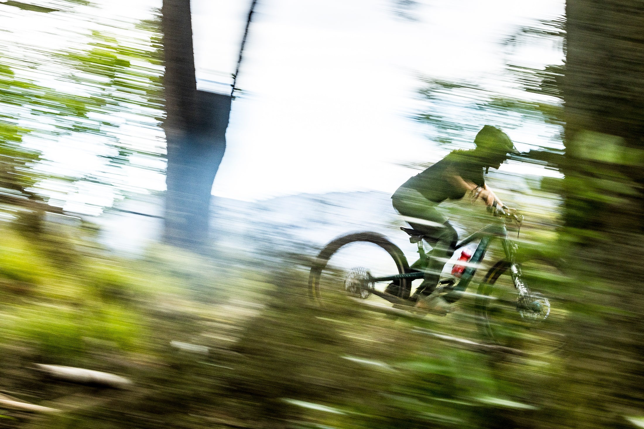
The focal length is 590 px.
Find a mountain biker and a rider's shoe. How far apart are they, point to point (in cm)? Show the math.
Mountain biker: at (442, 189), depth ≈ 407.8 cm
Rider's shoe: at (433, 305), depth ≈ 408.9 cm
Difference across the image ≈ 80.4 cm
Depth difference = 408.9 - 407.8 = 1.1 cm
Straight-line distance = sqrt(difference across the image^2 + depth difference^2) = sqrt(80.4^2 + 1.1^2) = 80.4 cm
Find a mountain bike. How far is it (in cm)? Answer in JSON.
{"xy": [492, 297], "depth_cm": 404.3}
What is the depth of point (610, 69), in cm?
388.7
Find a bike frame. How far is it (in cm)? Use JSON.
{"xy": [472, 263], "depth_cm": 398.1}
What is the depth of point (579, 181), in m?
3.883
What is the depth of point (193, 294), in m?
4.254
